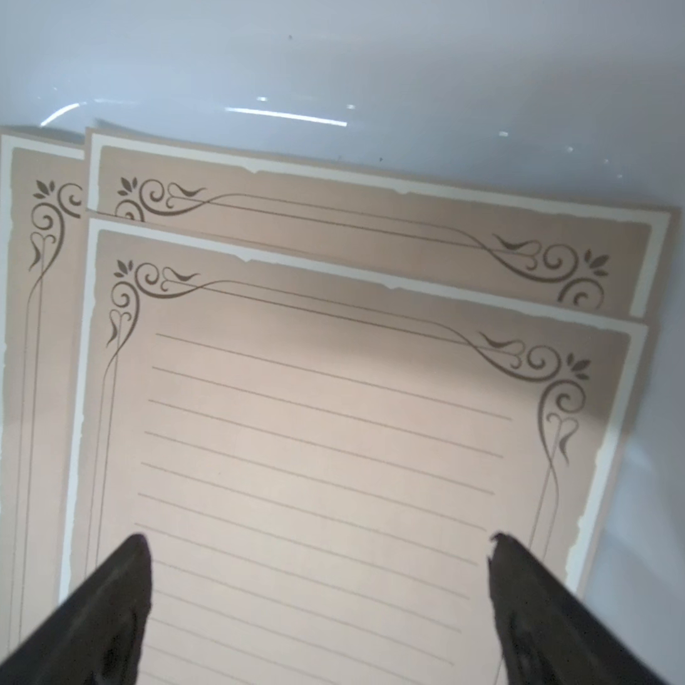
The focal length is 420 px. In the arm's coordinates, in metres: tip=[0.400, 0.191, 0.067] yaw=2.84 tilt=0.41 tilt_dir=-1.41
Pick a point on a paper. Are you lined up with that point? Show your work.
Paper: at (320, 425)
Going straight down, the gripper lands at: (349, 452)
Error right in the picture ≈ -0.011 m
Error up in the picture ≈ 0.008 m
Picture right, in the arm's axes = (cos(yaw), sin(yaw)) = (cos(2.84), sin(2.84)) = (-0.955, 0.297)
Picture up, in the arm's axes = (-sin(yaw), cos(yaw)) = (-0.297, -0.955)
Move = error right × picture right + error up × picture up = -0.011 × (-0.955, 0.297) + 0.008 × (-0.297, -0.955) = (0.008, -0.011) m
Goal = tip + move = (0.400, 0.191) + (0.008, -0.011) = (0.408, 0.180) m
Length of the move = √(0.008² + (-0.011)²) = 0.014 m
Lined up (within 0.02 m)? 0.014 < 0.02, so yes
